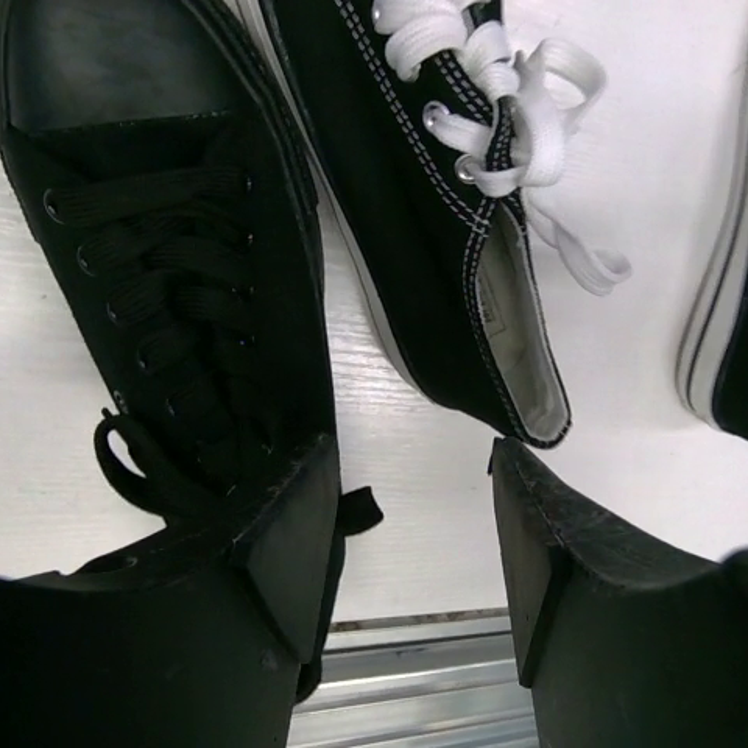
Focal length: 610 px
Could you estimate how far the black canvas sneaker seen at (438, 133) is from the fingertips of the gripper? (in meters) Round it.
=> 0.09
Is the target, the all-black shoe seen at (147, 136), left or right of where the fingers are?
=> left
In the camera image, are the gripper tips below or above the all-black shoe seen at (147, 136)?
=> below
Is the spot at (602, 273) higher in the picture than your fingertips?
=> yes
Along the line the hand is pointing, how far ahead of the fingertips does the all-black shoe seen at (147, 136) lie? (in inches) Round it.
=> 3
